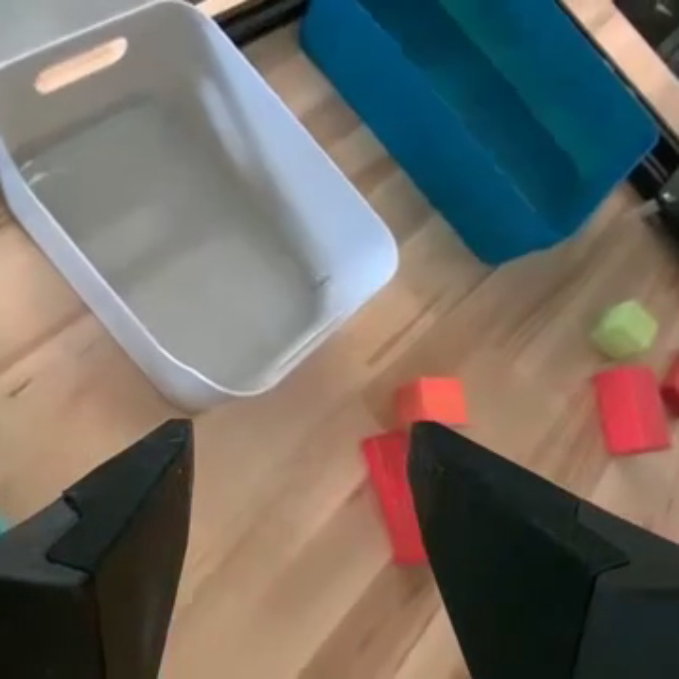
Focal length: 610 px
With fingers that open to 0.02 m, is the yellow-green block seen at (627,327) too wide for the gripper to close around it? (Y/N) Y
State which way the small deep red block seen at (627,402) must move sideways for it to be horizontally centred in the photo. left
